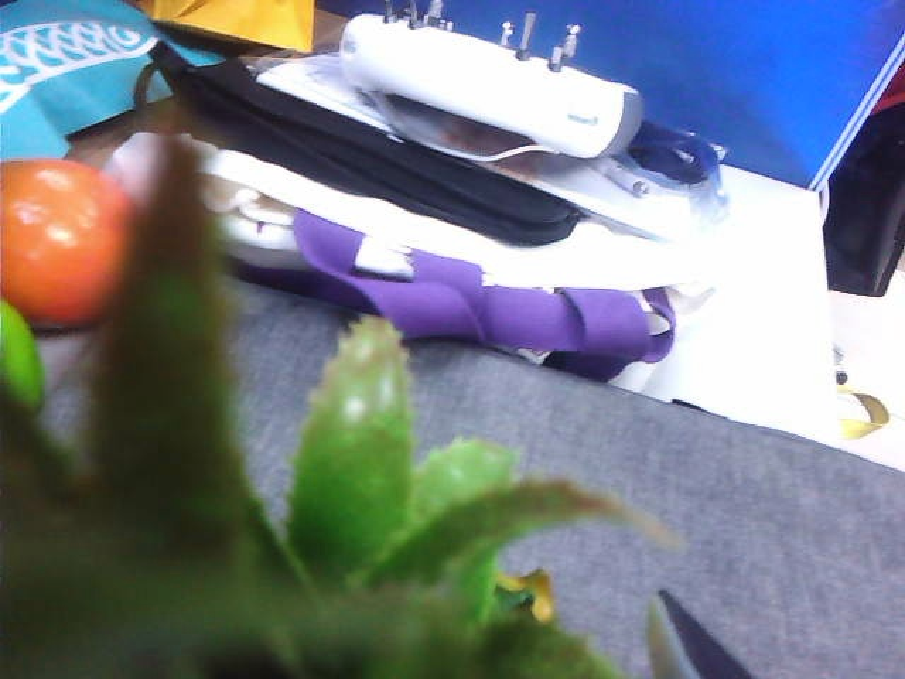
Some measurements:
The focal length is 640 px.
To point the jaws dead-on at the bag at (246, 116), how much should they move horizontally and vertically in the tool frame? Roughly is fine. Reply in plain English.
116 mm to the left and 14 mm up to line up with the bag at (246, 116).

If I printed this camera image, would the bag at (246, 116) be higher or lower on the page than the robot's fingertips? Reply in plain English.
In the camera image, the bag at (246, 116) appears higher than the robot's fingertips.

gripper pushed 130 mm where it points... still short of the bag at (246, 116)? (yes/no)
yes

